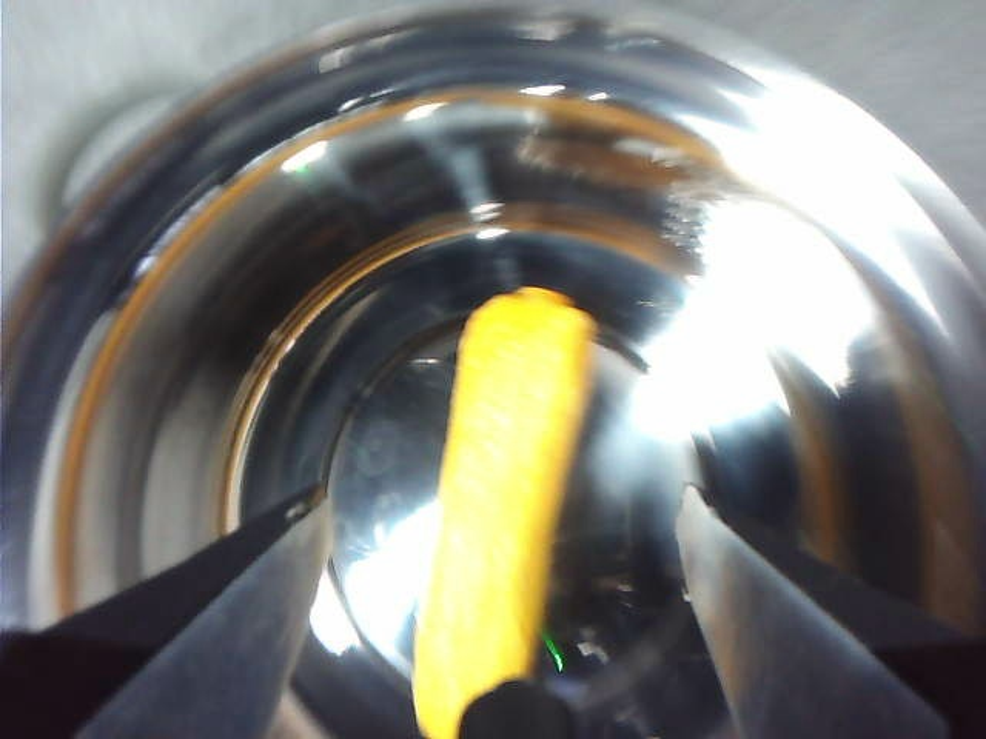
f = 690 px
need to line up on the steamer at x=184, y=308, how much each way
Options: 9.0 cm left, 1.7 cm up | 9.0 cm right, 1.7 cm up
-> 9.0 cm left, 1.7 cm up
How far to the left or right of where the gripper is pointing is the yellow corn at x=507, y=462?
-> 0.1 cm right
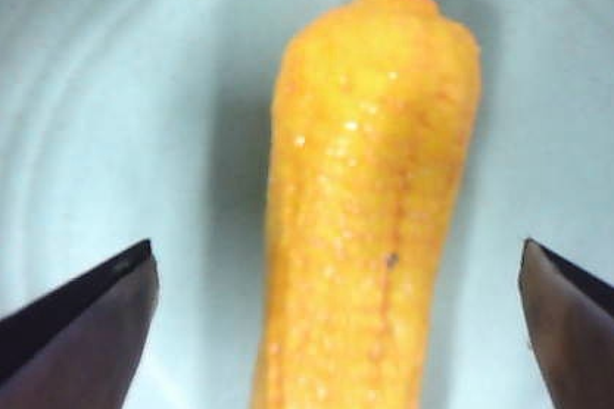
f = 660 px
need to line up on the corn at x=365, y=221, how much each way
-> 0.5 cm right, 1.5 cm up
How far to the left or right of where the gripper is pointing is the plate at x=36, y=72?
Options: 6.5 cm left | 6.5 cm right
-> 6.5 cm left
